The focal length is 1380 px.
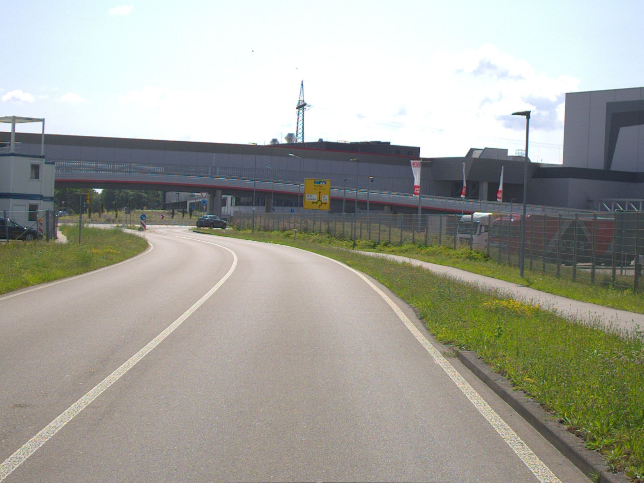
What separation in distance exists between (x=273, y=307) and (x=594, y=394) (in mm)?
12759

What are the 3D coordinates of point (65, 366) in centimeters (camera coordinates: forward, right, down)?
(1394, -259, 125)

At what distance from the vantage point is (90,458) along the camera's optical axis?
8.71m

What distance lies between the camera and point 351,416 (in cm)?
1067

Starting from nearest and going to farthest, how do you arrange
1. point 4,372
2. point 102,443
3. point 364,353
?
point 102,443 < point 4,372 < point 364,353

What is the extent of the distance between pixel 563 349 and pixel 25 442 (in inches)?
322

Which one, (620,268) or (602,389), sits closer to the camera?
(602,389)

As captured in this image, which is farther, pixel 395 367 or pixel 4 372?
pixel 395 367

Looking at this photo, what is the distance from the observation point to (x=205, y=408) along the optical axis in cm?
1095

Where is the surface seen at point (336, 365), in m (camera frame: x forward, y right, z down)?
(14.46, 0.15, 1.29)

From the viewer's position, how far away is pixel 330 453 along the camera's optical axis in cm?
912

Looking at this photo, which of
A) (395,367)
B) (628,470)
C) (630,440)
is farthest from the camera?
(395,367)

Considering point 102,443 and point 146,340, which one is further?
point 146,340

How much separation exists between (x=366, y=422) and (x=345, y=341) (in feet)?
22.1

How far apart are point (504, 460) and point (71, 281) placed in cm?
2239

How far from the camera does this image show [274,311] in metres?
22.2

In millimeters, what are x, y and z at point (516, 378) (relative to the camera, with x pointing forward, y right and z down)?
(12550, 1773, 1238)

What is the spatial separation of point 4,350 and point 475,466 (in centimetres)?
812

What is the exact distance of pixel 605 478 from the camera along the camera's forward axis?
313 inches

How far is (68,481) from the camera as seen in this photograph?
25.9ft

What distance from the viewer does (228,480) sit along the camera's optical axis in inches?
317

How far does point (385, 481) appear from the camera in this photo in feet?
26.8

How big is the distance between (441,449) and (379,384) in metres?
3.72
